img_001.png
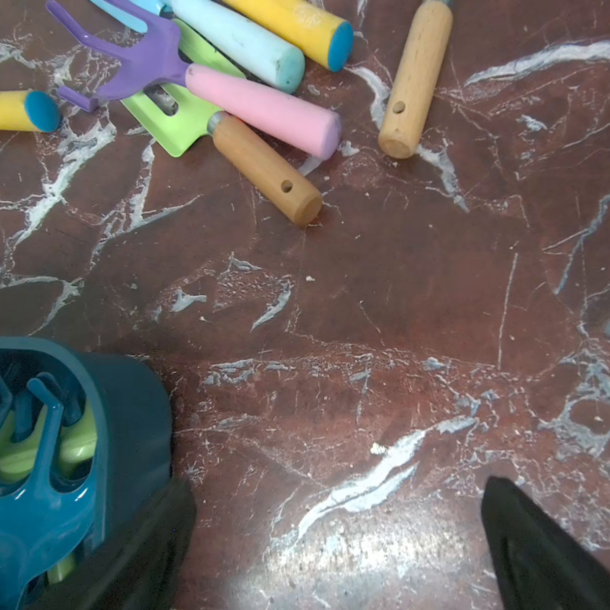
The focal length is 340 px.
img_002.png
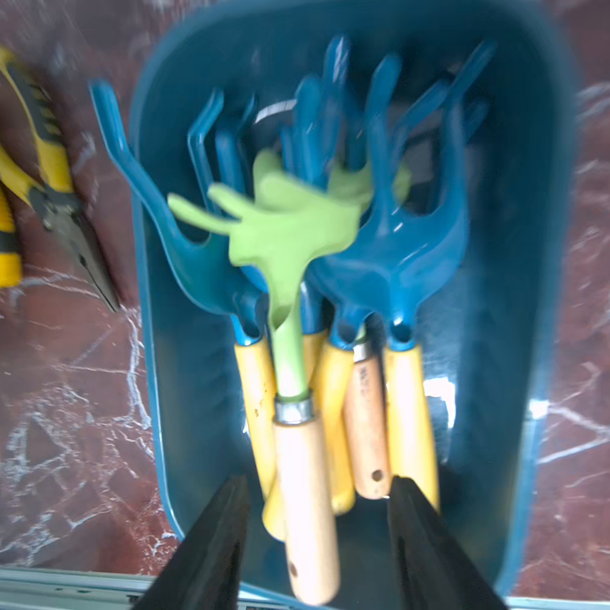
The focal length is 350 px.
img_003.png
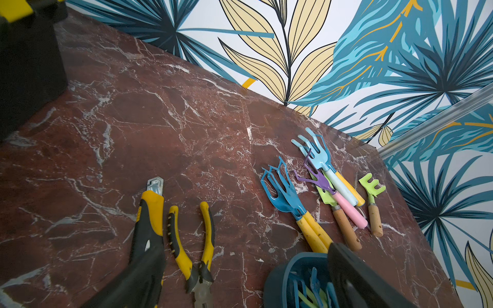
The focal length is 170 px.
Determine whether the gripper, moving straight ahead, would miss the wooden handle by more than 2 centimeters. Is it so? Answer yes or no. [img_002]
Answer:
Yes
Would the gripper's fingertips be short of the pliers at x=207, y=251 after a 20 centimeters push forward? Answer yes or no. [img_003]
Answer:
No
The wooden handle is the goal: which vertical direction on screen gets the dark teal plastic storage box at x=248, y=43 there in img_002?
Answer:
down
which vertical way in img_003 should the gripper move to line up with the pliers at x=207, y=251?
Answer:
down
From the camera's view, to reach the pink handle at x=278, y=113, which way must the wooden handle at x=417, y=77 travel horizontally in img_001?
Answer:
left
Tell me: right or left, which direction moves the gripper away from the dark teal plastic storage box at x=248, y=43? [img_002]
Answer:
right
